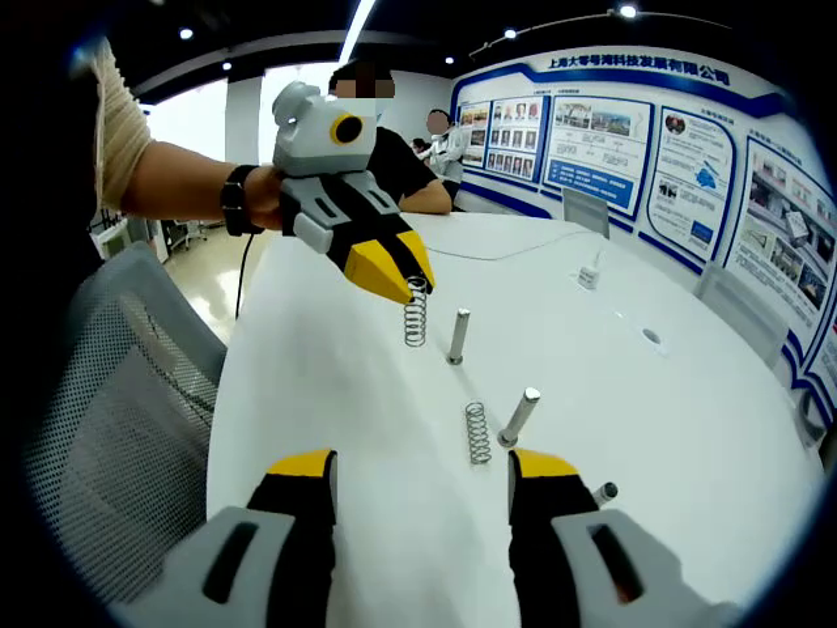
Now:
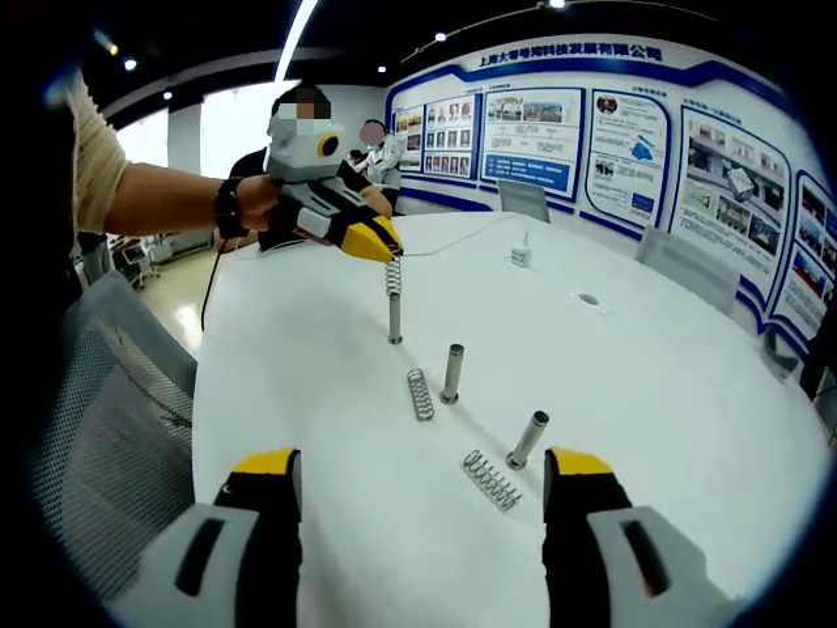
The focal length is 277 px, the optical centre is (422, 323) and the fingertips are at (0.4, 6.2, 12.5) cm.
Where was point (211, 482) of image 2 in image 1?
[232, 486]
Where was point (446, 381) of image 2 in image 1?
[510, 423]
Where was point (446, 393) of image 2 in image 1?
[506, 434]
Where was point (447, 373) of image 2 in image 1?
[514, 417]
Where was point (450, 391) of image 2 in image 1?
[511, 434]
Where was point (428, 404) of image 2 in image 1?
[484, 446]
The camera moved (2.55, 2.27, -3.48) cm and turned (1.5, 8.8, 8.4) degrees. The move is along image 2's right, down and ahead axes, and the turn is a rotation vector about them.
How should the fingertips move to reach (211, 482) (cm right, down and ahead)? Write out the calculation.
Same point in image 1: (232, 486)
Lens distortion: too large to triangulate
Estimated depth ≈ 14.0 cm
Right of the camera ≈ -16.5 cm
Down from the camera ≈ 12.4 cm
Offset = (right, down, depth) - fingertips = (-16.5, 12.4, 14.0) - (0.4, 6.2, 12.5) = (-16.9, 6.2, 1.5) cm
Between the fingers? no
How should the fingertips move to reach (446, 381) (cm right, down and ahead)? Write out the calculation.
Same point in image 1: (510, 423)
Lens distortion: too large to triangulate
Estimated depth ≈ 22.9 cm
Right of the camera = (x - centre x) · depth / focal length = (446 - 422) · 22.9 / 277 = 2.0 cm
Down from the camera = (y - centre y) · depth / focal length = (381 - 323) · 22.9 / 277 = 4.8 cm
Offset = (right, down, depth) - fingertips = (2.0, 4.8, 22.9) - (0.4, 6.2, 12.5) = (1.6, -1.4, 10.4) cm
Between the fingers? no
